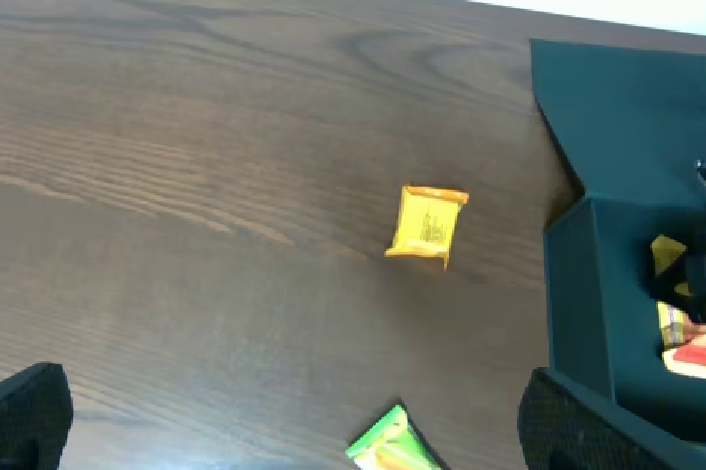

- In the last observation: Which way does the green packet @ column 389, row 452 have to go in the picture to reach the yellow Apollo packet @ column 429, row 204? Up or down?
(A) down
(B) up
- B
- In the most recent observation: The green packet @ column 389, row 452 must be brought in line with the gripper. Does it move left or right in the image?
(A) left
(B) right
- A
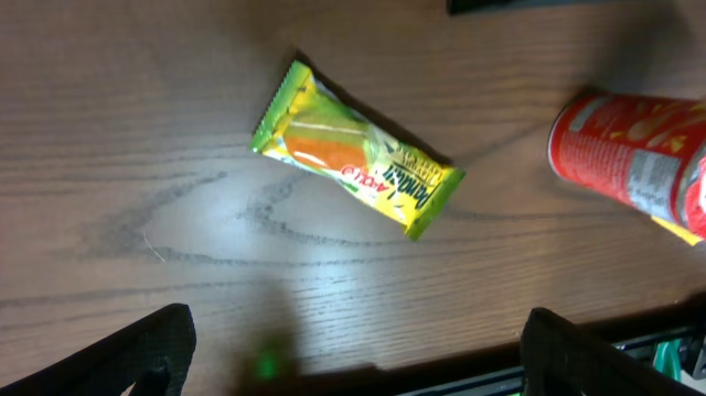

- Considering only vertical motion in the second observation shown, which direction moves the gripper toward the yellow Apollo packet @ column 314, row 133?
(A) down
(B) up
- B
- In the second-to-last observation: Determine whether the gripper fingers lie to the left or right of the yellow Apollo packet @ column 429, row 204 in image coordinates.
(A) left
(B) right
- A
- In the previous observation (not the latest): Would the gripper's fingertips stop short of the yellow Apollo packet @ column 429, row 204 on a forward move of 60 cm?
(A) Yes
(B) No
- B
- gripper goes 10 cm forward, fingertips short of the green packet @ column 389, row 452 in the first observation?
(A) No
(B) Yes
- B
